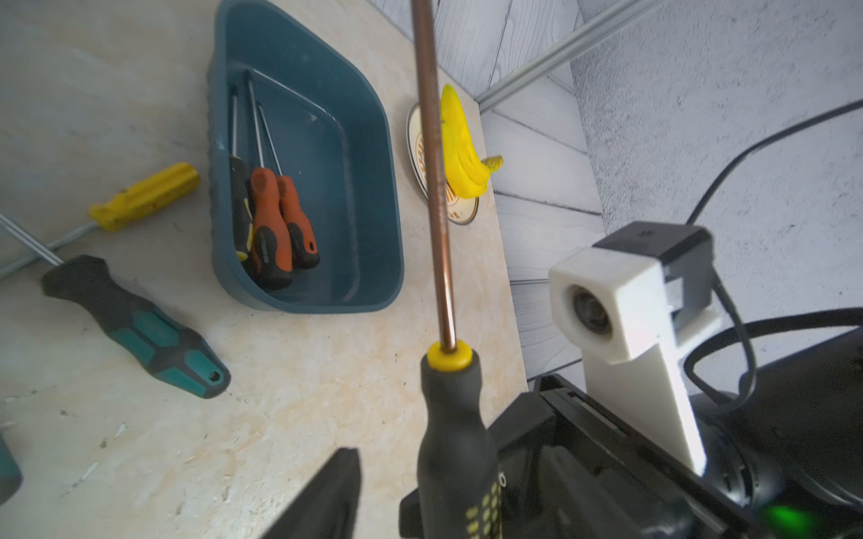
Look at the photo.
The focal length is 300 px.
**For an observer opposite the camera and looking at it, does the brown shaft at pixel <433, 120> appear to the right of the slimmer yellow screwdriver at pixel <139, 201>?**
no

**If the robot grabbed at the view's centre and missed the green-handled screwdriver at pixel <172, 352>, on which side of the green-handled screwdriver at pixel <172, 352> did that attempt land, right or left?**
right

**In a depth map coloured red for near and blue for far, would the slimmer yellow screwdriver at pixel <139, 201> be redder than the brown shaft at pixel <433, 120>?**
no

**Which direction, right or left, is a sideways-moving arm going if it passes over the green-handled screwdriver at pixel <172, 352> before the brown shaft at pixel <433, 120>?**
right

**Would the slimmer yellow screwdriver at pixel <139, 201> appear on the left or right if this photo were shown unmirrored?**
left

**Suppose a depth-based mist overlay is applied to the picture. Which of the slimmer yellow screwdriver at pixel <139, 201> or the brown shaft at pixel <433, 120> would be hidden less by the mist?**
the brown shaft

